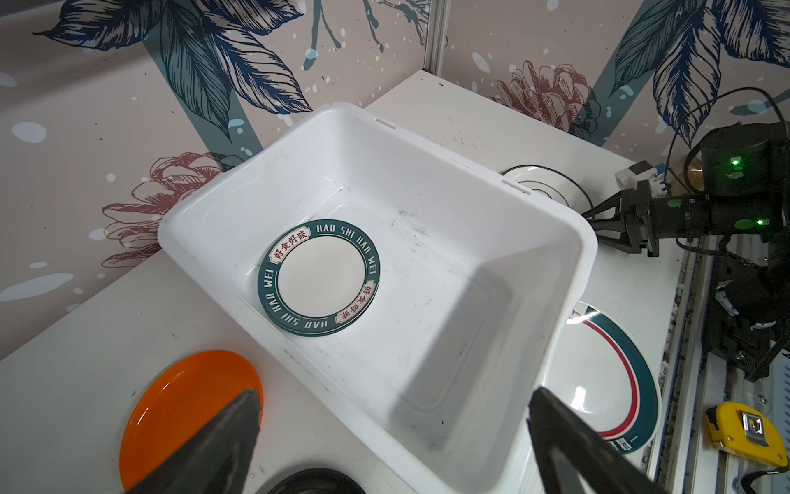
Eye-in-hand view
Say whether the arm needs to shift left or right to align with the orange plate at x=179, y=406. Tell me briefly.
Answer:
For the orange plate, it's left.
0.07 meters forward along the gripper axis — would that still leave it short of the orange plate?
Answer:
yes
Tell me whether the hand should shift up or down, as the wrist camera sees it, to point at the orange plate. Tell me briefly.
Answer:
Looks like down.
